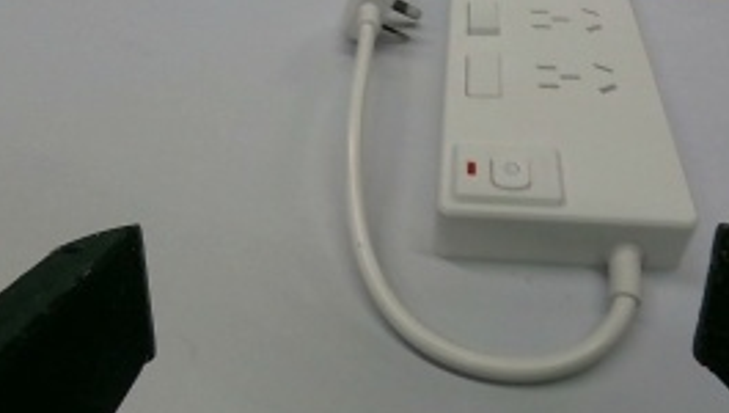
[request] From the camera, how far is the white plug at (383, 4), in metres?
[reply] 0.289 m.
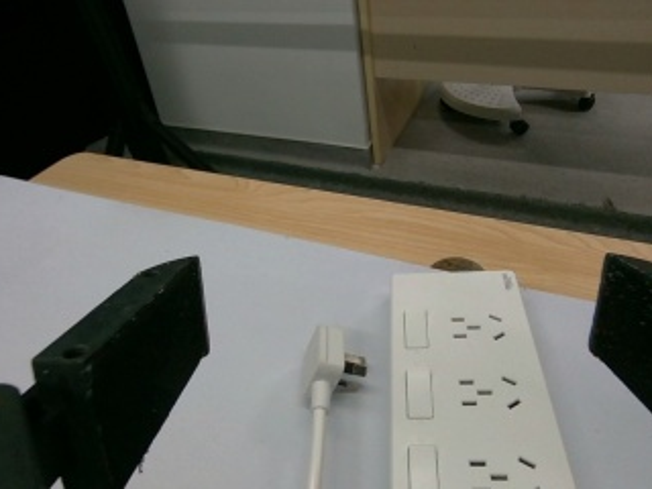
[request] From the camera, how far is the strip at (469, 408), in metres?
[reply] 0.228 m.
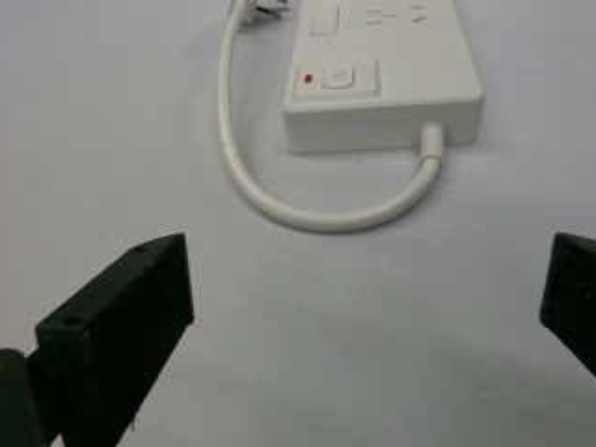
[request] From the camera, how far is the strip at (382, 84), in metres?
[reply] 0.175 m.
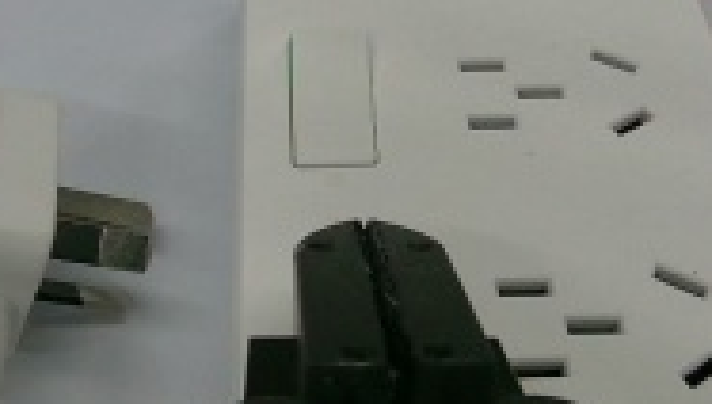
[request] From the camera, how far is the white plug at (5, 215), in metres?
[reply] 0.112 m.
